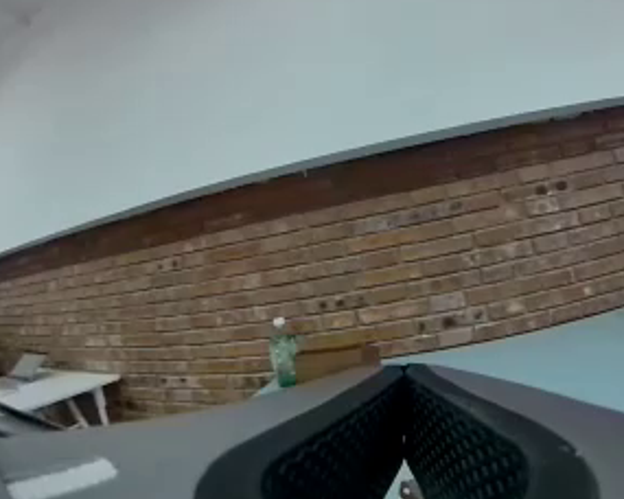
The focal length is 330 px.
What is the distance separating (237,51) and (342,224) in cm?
73.5

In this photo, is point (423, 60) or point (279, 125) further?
point (279, 125)

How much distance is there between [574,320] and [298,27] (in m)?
1.336

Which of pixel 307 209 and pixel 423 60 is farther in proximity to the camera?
pixel 307 209

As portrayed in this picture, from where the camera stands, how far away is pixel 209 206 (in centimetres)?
127.5

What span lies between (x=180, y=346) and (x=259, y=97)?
0.984 metres

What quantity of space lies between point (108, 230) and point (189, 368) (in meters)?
0.722

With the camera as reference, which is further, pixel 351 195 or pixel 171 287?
pixel 171 287

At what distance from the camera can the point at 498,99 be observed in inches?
30.25

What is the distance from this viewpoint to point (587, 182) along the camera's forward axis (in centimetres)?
77.9

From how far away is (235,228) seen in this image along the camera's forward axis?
1231 mm

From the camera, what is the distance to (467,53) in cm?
79.6

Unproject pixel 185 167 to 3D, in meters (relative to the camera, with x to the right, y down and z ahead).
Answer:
(-0.458, -0.279, 1.168)

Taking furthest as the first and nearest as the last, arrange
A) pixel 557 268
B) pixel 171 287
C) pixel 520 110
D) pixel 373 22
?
pixel 171 287, pixel 373 22, pixel 557 268, pixel 520 110

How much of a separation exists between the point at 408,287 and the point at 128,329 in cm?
121.8

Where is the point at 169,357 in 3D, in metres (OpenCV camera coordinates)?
(-0.586, 0.440, 1.355)

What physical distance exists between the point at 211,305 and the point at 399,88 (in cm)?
100.4

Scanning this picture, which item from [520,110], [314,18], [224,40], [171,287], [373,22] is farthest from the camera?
[171,287]

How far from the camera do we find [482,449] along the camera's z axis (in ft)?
0.226

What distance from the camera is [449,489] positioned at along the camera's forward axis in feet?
0.263

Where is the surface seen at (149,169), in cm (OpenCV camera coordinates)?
(-62.4, -28.6, 123.7)

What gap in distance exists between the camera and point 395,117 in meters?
0.884

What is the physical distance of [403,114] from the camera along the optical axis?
2.868ft
